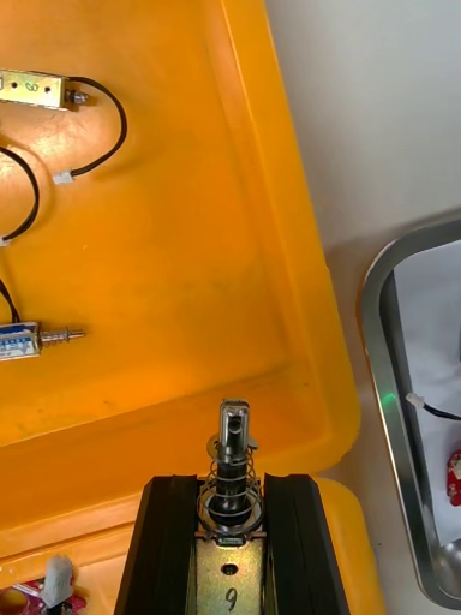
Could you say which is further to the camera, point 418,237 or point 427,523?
point 427,523

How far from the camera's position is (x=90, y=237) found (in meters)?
0.245

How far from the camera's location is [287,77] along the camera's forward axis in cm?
22.6

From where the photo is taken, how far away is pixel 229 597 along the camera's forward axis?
9.8cm

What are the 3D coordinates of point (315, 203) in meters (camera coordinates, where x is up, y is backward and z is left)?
(0.056, -0.248, -0.045)

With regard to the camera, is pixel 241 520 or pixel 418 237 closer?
pixel 241 520

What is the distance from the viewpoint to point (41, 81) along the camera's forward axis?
203 millimetres

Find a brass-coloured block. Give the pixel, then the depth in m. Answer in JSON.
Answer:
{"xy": [225, 592], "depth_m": 0.097}

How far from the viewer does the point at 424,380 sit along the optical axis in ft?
0.940

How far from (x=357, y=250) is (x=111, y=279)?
0.135 m

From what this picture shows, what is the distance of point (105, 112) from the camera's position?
0.736 feet

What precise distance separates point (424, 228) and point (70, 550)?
0.229 metres

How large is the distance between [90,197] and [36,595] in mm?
255

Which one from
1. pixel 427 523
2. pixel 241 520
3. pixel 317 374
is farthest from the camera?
pixel 427 523

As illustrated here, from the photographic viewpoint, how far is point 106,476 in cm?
23.9

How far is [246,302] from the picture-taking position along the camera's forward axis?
0.263m

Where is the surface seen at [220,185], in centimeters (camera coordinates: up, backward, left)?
(6.3, -24.0, 0.5)

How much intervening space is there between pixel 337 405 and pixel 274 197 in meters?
0.096
